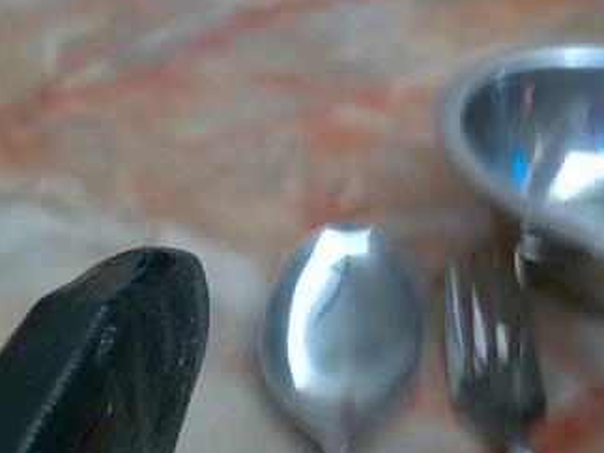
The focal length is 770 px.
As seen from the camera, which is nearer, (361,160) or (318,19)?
(361,160)

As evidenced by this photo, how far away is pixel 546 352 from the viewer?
7.74 inches

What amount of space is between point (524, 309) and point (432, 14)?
0.249m

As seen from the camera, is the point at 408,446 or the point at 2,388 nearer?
the point at 2,388

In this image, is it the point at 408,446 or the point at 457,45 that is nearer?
the point at 408,446

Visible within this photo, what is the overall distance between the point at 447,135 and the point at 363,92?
0.126m

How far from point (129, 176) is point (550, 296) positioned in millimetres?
153

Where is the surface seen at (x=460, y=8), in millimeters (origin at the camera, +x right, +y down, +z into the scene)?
(89, -123, 420)

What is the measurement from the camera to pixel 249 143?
11.75 inches

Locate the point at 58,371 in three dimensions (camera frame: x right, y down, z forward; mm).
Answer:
(-21, 12, 69)

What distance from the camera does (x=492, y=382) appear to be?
0.188 metres

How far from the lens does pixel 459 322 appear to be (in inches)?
8.03

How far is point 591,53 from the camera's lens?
24.2 cm

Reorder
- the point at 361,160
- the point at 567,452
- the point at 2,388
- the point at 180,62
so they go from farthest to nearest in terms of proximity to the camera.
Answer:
the point at 180,62 > the point at 361,160 > the point at 567,452 > the point at 2,388

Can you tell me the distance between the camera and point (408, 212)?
0.825 ft

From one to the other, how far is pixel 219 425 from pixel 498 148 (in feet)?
0.378

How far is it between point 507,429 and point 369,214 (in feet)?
0.314

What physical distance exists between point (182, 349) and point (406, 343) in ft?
0.352

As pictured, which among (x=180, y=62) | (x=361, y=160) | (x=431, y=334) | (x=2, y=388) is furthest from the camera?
(x=180, y=62)

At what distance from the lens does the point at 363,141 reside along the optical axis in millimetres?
295

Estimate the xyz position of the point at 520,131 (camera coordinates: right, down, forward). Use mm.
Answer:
(69, -30, 234)

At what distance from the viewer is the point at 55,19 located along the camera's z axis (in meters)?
0.413

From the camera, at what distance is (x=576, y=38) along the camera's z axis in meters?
0.382
